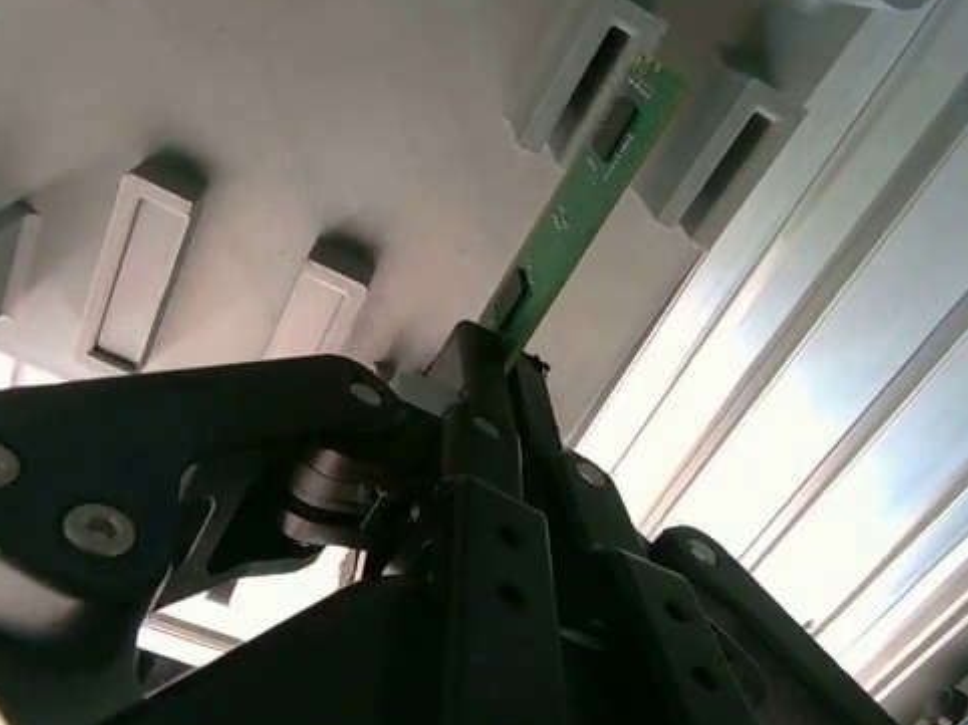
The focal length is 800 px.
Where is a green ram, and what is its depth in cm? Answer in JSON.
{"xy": [585, 197], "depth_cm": 15.1}
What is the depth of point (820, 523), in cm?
26.0
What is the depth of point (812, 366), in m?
0.23
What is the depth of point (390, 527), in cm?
11.5
